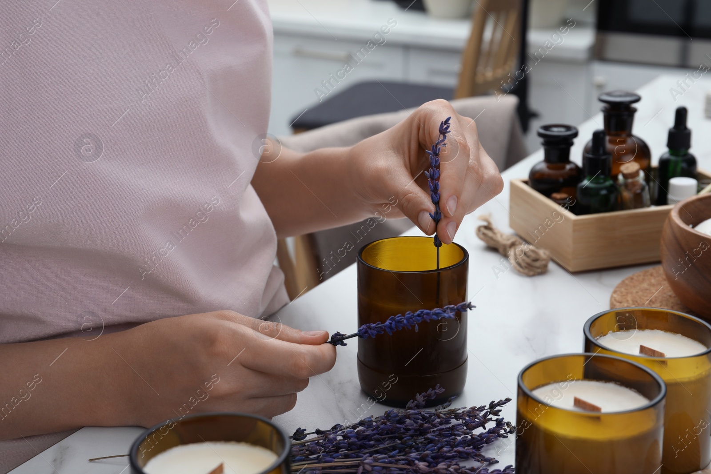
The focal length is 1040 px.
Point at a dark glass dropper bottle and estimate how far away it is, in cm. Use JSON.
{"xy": [675, 156], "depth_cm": 104.4}
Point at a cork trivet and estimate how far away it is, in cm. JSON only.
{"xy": [646, 291], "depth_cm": 91.7}
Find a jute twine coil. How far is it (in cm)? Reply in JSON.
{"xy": [514, 249], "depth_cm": 100.3}
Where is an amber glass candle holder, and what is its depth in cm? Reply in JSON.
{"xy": [401, 293], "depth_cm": 72.9}
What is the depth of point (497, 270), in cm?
99.2
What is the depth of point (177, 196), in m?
0.820
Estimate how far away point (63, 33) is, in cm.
76.8
